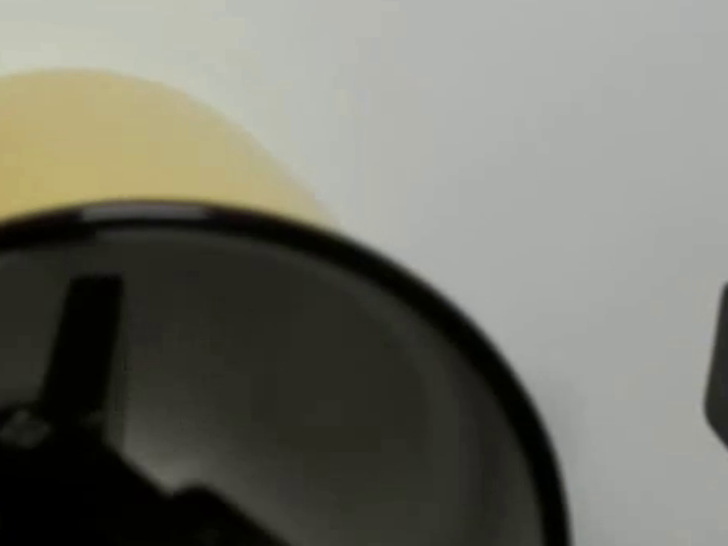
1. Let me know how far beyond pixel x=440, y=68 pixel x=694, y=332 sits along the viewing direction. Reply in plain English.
Pixel x=694, y=332 is farther by 37 millimetres.
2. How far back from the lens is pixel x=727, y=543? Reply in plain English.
About 258 millimetres from the camera.
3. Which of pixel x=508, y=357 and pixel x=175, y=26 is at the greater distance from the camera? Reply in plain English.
Pixel x=508, y=357 is the farther one.
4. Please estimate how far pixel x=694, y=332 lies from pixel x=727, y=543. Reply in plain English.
Roughly 50 millimetres.
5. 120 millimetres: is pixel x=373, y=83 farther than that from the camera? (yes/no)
yes
